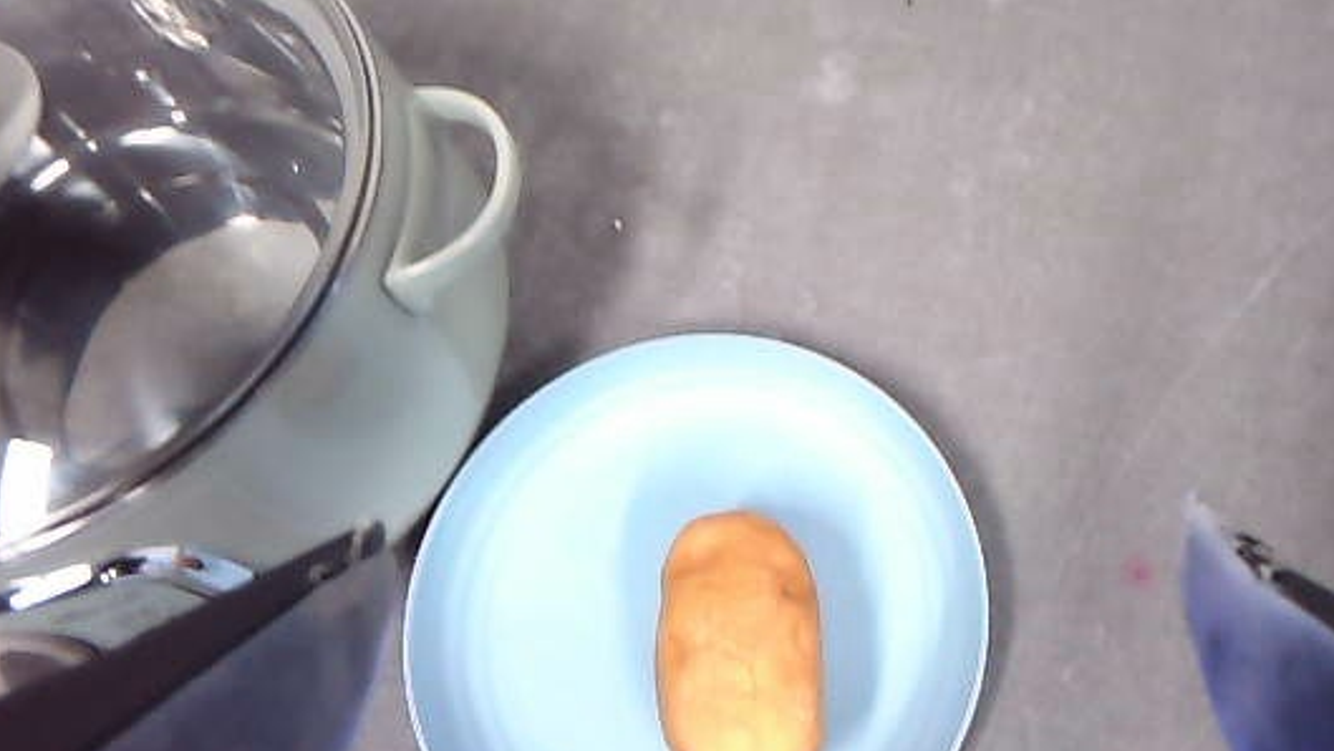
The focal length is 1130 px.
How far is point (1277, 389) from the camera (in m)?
0.426
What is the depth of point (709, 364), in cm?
43.0
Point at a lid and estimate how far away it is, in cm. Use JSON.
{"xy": [147, 187], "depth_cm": 45.8}
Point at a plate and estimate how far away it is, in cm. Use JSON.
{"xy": [553, 593], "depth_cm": 41.4}
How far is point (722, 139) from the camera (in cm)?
49.6
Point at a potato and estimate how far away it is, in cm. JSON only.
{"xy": [740, 659], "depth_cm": 34.6}
